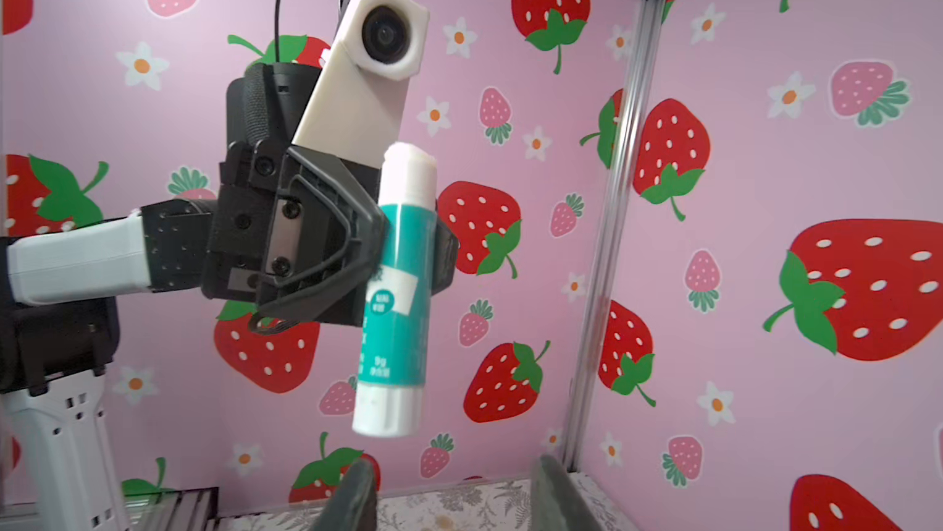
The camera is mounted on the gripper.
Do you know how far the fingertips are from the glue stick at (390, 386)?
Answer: About 4.8 centimeters.
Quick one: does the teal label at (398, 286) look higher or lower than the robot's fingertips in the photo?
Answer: In the photo, the teal label at (398, 286) appears higher than the robot's fingertips.
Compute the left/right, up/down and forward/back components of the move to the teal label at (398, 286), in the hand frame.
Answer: The move is 1.9 centimeters to the left, 1.2 centimeters up and 6.1 centimeters forward.
